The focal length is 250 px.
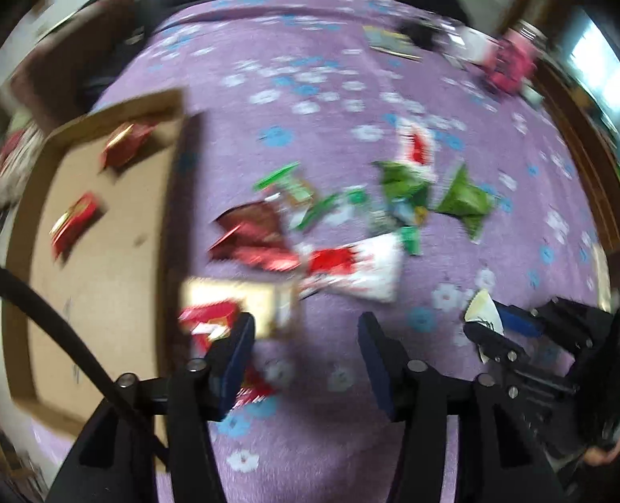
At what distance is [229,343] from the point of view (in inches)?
3.44

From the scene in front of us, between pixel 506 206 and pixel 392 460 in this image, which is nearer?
pixel 392 460

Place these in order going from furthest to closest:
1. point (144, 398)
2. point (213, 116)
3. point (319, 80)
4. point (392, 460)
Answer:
point (319, 80)
point (213, 116)
point (392, 460)
point (144, 398)

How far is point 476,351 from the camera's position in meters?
0.157

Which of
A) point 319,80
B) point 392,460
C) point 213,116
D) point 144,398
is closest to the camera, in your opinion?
point 144,398

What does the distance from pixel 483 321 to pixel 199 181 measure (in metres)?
0.249

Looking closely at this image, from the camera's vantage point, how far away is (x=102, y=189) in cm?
16.4

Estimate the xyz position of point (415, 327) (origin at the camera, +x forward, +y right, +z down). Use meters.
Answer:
(0.160, 0.076, 0.054)

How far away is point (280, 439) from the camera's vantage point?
0.127 meters

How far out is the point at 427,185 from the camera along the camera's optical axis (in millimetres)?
158

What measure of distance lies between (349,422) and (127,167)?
279mm

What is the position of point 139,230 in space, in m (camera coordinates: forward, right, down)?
(0.160, -0.133, -0.018)

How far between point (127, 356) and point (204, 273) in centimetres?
8.9

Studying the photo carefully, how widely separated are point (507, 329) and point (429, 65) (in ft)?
1.267

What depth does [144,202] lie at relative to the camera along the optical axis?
6.58 inches

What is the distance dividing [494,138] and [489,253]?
0.184m

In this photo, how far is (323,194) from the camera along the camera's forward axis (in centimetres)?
18.6

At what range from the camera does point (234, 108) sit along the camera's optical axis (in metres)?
0.209

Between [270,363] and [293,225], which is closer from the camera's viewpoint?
[270,363]

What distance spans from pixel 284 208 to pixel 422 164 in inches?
5.08

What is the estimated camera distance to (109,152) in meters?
0.150

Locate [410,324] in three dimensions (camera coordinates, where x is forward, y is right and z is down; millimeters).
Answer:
(161, 72, 52)

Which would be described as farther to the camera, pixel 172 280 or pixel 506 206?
pixel 506 206
